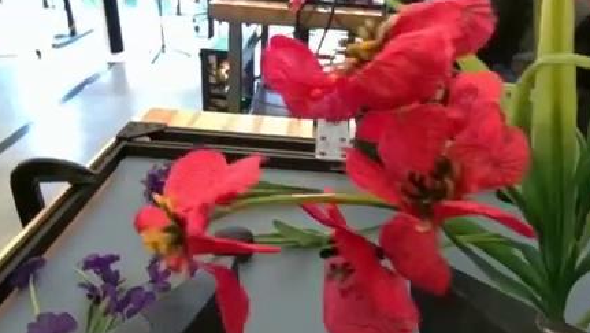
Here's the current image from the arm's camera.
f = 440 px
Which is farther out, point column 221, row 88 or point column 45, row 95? Point column 45, row 95.
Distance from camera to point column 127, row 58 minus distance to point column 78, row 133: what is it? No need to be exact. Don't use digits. One hundred twenty-two centimetres.
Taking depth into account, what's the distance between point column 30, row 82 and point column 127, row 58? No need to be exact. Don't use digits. Eighty-one centimetres.
